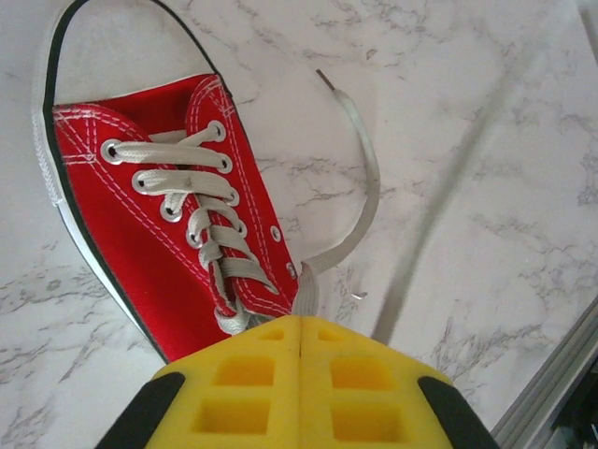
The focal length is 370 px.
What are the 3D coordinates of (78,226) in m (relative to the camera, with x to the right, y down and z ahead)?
(-0.088, 0.002, 0.146)

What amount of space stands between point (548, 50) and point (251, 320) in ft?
1.63

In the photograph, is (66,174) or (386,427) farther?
(66,174)

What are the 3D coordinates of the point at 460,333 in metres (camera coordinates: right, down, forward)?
(0.127, 0.087, 0.285)

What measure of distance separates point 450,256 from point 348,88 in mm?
154

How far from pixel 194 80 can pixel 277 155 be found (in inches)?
3.01

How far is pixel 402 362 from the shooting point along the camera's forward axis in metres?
0.07

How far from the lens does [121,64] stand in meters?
0.15

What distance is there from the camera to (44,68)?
140 mm

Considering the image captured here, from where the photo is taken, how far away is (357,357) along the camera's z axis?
0.07 meters

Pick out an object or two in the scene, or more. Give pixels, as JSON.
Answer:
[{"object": "lace", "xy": [374, 182]}]

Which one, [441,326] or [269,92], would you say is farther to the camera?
[441,326]

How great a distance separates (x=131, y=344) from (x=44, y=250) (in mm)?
58

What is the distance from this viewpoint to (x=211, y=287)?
13.0 centimetres

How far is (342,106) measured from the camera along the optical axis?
258 millimetres

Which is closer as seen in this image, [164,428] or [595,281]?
[164,428]

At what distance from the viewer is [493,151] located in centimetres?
34.4

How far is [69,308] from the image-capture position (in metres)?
0.16
